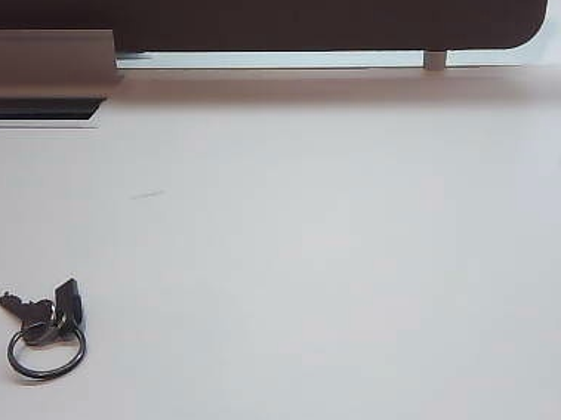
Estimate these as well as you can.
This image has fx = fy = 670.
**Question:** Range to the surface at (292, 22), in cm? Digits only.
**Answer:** 68

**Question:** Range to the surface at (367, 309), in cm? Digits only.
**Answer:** 36

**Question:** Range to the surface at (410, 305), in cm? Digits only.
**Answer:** 36

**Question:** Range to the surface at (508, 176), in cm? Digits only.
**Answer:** 48

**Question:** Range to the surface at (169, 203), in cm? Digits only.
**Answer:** 47

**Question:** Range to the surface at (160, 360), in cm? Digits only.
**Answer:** 33

